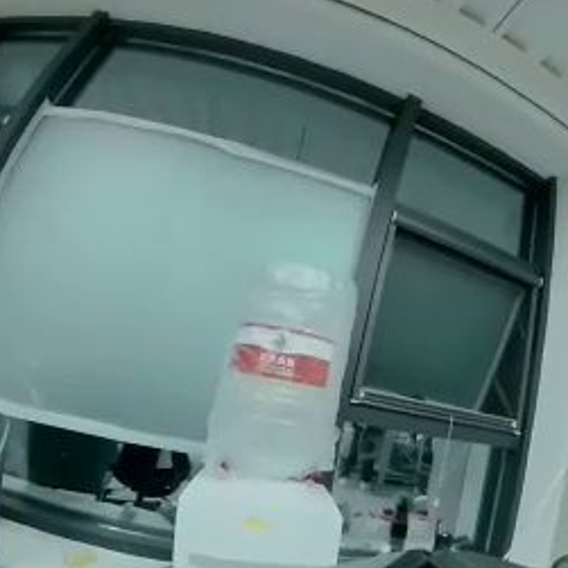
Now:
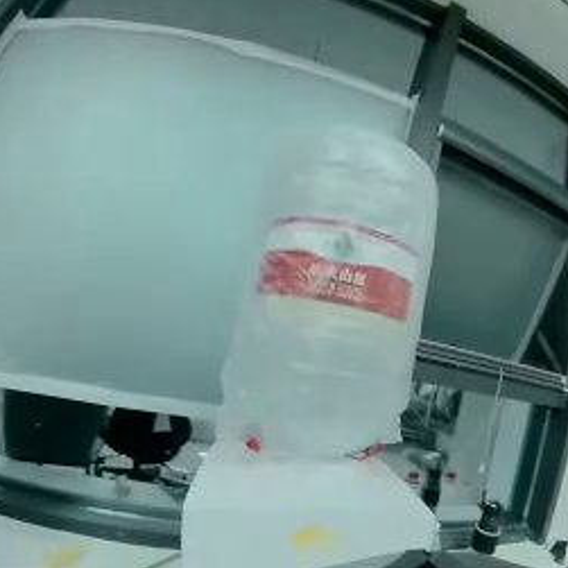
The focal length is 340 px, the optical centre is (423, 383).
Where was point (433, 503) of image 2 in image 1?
[400, 536]
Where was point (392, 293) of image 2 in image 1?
[313, 369]
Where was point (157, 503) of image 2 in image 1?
[157, 525]
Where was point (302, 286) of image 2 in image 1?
[255, 367]
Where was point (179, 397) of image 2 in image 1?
[177, 436]
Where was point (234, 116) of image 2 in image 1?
[226, 209]
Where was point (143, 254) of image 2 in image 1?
[154, 322]
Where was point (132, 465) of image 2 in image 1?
[136, 497]
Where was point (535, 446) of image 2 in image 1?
[494, 484]
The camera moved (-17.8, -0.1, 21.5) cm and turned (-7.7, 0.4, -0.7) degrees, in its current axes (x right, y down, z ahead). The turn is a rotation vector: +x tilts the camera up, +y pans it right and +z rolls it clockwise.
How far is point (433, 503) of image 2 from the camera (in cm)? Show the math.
In image 1: (400, 536)
Lens distortion: too large to triangulate
Estimated depth ≈ 151.1 cm
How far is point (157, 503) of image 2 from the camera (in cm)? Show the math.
In image 1: (157, 525)
Lens distortion: too large to triangulate
Estimated depth ≈ 96.6 cm
